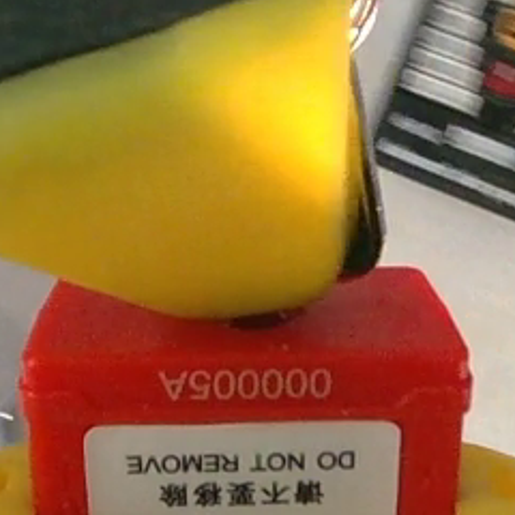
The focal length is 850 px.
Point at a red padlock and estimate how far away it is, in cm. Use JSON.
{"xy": [243, 513], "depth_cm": 7.2}
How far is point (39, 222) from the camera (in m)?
0.052
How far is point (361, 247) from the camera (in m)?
0.067
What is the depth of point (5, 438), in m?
0.309
